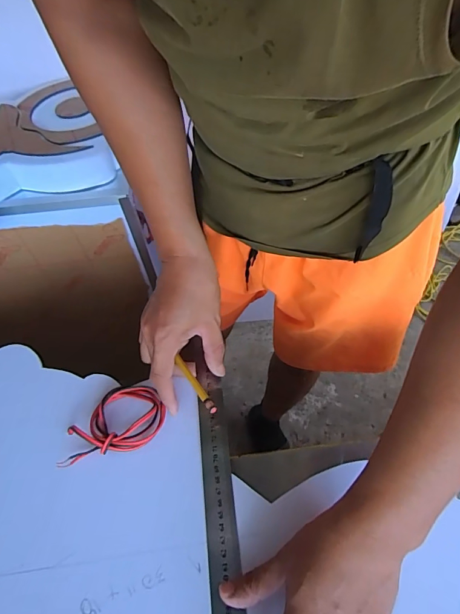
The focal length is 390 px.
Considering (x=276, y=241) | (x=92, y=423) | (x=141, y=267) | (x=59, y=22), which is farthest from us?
(x=141, y=267)

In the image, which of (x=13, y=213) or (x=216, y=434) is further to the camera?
(x=13, y=213)

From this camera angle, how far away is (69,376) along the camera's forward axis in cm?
45.2

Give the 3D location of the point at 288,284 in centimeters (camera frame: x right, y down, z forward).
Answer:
(8.4, -3.3, 55.4)

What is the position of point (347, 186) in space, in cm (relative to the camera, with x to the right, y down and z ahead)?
(12.5, -12.9, 41.3)

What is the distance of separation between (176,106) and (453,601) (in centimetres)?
55.9

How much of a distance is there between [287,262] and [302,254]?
0.039 metres

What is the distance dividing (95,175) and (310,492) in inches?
23.70

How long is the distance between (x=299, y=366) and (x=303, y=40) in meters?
0.562

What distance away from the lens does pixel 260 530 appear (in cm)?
34.7

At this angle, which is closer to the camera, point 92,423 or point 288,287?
point 92,423

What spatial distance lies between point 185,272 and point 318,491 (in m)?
0.246

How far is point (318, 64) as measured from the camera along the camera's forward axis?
21.6 centimetres

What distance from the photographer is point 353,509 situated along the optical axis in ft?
0.914

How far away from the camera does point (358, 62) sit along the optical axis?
21.2 centimetres

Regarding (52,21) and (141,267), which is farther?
(141,267)

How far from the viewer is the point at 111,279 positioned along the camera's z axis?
0.836 metres

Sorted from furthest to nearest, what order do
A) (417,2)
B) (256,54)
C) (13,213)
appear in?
(13,213)
(256,54)
(417,2)

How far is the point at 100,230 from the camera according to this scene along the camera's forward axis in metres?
0.711

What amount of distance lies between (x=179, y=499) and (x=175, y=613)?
0.085 meters

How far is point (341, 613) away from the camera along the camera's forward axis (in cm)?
26.5

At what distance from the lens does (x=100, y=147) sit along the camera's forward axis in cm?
64.0

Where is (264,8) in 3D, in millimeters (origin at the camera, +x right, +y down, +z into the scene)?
(18, -155, 200)
